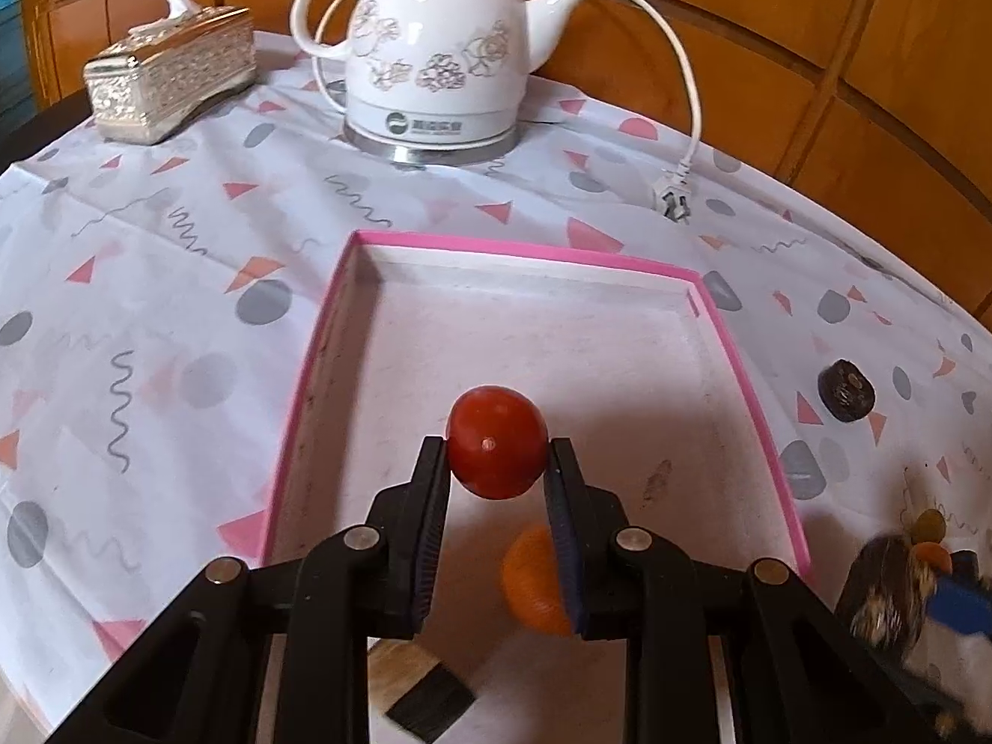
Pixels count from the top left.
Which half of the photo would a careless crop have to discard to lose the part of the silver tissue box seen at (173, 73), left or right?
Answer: left
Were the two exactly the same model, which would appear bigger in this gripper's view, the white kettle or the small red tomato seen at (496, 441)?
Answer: the small red tomato
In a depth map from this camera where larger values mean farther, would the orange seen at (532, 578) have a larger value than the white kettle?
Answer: no
